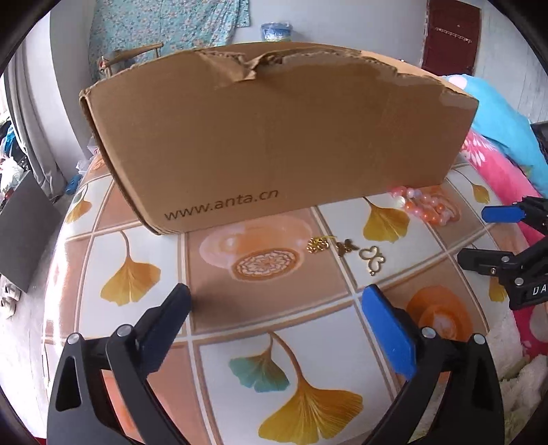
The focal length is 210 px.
- If you stretched a string from the surface at (298, 147) straight to the surface at (115, 291), how long would it be, in millimetres?
- ~152 millimetres
- Next: the surface at (198, 237) or the surface at (228, 374), which is closer to the camera?
- The surface at (228, 374)
- In three-dimensional space, how far apart are the surface at (228, 374) and the surface at (299, 196), in millimetres?
- ~120 millimetres
- Would the surface at (115, 291) be more than 300 millimetres from the camera in this shot? Reply YES or NO.
- NO
- distance camera the surface at (288, 351)
Measure in millimetres.
- ~96 millimetres
- How far from the camera would you say the surface at (298, 147) is, in millimetres?
- ~112 millimetres
- distance the surface at (198, 237) and the surface at (288, 351)
Measure in millimetres.
- ~95 millimetres
